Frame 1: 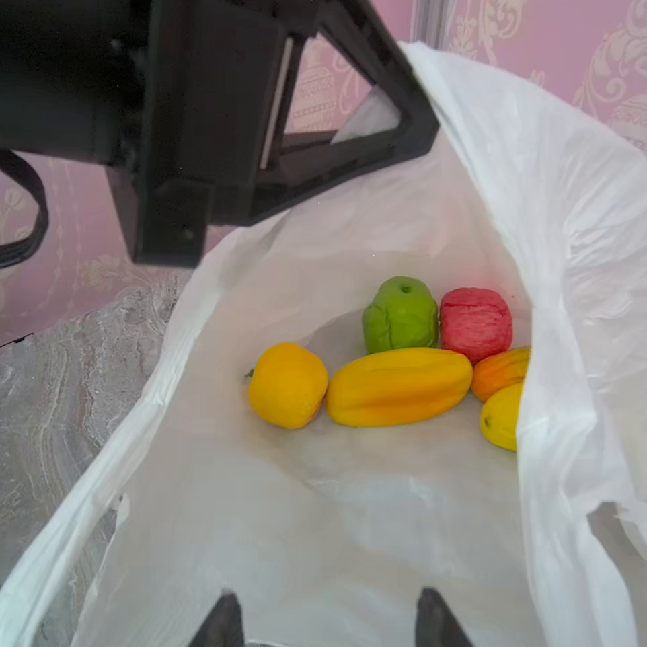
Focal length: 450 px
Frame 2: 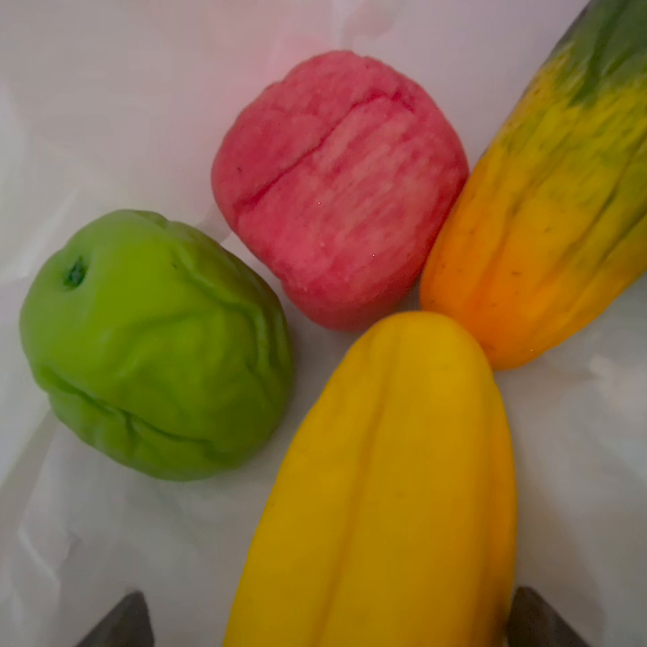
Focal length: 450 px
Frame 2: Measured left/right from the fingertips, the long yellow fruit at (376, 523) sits 1.0 cm right.
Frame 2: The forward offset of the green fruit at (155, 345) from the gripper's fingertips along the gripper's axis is 4.2 cm.
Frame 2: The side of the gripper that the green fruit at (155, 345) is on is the left.
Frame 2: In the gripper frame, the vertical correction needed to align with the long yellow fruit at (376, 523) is 2.4 cm up.
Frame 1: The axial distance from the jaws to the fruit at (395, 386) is 25.8 cm.
